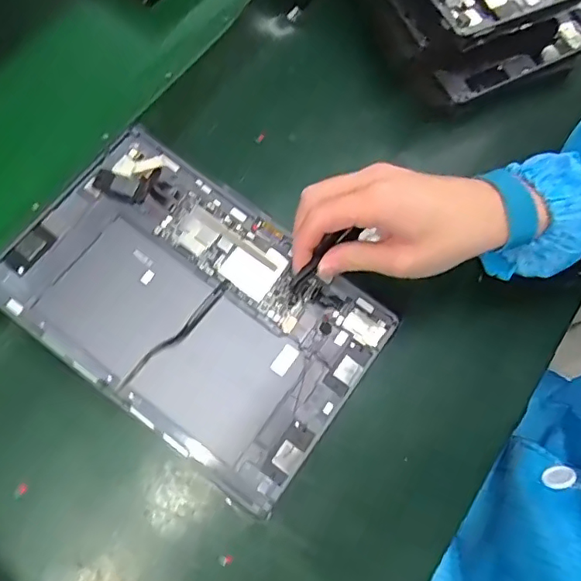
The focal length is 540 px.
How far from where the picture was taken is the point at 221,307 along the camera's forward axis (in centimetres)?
38.6

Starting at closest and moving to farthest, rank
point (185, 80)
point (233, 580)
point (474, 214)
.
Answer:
point (474, 214), point (233, 580), point (185, 80)

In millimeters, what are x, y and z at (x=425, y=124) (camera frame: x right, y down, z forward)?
(120, -148, 477)

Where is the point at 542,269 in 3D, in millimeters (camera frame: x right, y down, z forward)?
(166, -14, 359)

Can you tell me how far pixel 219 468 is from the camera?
1.161 feet

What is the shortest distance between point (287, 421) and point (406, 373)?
139 millimetres

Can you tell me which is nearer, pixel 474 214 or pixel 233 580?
pixel 474 214

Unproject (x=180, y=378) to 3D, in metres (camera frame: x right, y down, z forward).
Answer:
(-0.076, 0.061, 0.372)

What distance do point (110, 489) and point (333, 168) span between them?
0.340m

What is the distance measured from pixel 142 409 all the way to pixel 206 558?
0.352 ft

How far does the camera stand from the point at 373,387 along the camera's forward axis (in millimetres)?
440

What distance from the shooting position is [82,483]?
14.42 inches

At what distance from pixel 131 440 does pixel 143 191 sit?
0.593ft

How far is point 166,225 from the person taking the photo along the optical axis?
396 millimetres

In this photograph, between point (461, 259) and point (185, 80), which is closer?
point (461, 259)

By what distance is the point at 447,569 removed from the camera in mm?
399

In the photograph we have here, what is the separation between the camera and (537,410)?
431 millimetres

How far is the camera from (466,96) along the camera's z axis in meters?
0.460

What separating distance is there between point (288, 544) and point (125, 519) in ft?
0.363

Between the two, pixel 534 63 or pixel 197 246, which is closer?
pixel 197 246

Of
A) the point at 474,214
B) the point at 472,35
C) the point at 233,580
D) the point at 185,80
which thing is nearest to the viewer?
the point at 474,214

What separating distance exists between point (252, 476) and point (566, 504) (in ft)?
0.619

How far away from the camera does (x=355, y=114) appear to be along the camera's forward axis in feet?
1.609
